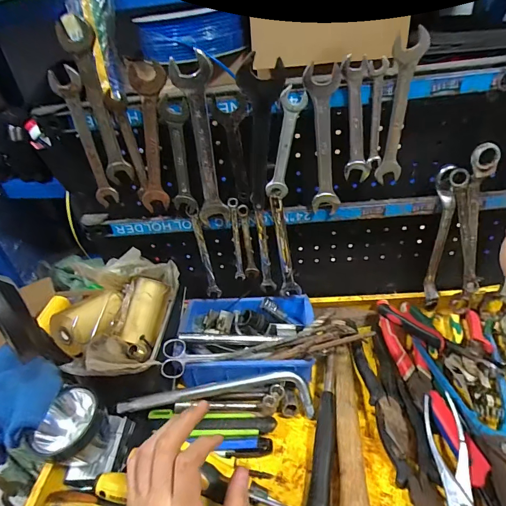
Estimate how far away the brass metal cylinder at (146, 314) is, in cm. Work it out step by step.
Opposite edges: (154, 279), (133, 359)
Real size across the line of sight ≈ 10.8 cm
Size in pixels = √((154 − 133)² + (359 − 279)²) = 83 px
Focal length ≈ 360 px
Depth = focal length × real size ÷ size in pixels = 360 × 10.8 ÷ 83 = 46.8 cm
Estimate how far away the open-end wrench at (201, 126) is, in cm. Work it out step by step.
Opposite edges: (194, 51), (229, 218)
Real size across the line of sight ≈ 20.2 cm
Size in pixels = √((229 − 194)² + (218 − 51)²) = 171 px
Depth = focal length × real size ÷ size in pixels = 360 × 20.2 ÷ 171 = 42.5 cm
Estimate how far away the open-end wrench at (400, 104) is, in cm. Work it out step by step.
Opposite edges: (419, 24), (382, 184)
Real size across the line of sight ≈ 18.0 cm
Size in pixels = √((419 − 382)² + (184 − 24)²) = 164 px
Depth = focal length × real size ÷ size in pixels = 360 × 18.0 ÷ 164 = 39.5 cm
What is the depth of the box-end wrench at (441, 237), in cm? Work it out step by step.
Opposite edges: (449, 164), (433, 305)
Real size across the line of sight ≈ 20.0 cm
Size in pixels = √((449 − 433)² + (305 − 164)²) = 142 px
Depth = focal length × real size ÷ size in pixels = 360 × 20.0 ÷ 142 = 50.7 cm
